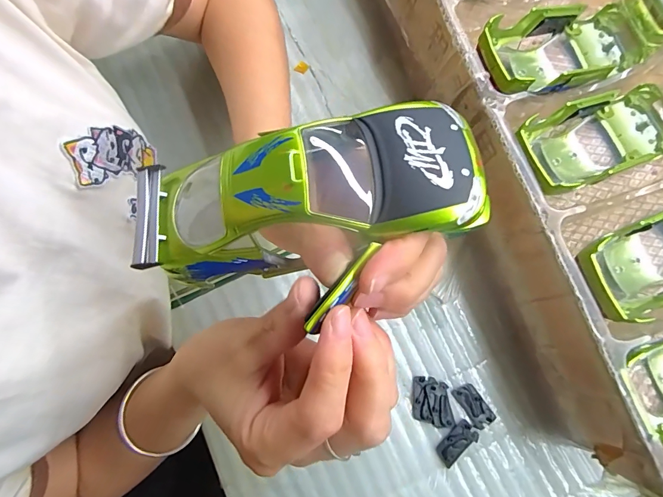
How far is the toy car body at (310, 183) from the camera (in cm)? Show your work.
Endpoints: (136, 226), (480, 158)
True size ~ 13.0 cm
Size in the image = sqrt((480 - 136)**2 + (226 - 158)**2) = 351 px
Focal length ~ 380 px
Distance from the camera = focal length * true size / size in the image = 380 * 13.0 / 351 = 14.1 cm
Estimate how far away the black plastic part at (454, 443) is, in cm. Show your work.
Endpoints: (441, 460), (475, 428)
True size ~ 3.5 cm
Size in the image = sqrt((475 - 441)**2 + (460 - 428)**2) = 47 px
Distance from the camera = focal length * true size / size in the image = 380 * 3.5 / 47 = 28.3 cm
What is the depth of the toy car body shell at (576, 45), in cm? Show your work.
Endpoints: (482, 64), (616, 38)
True size ~ 9.8 cm
Size in the image = sqrt((616 - 482)**2 + (64 - 38)**2) = 136 px
Distance from the camera = focal length * true size / size in the image = 380 * 9.8 / 136 = 27.4 cm
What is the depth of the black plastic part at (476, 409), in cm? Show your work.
Endpoints: (459, 386), (487, 425)
True size ~ 3.7 cm
Size in the image = sqrt((487 - 459)**2 + (425 - 386)**2) = 48 px
Distance from the camera = focal length * true size / size in the image = 380 * 3.7 / 48 = 29.3 cm
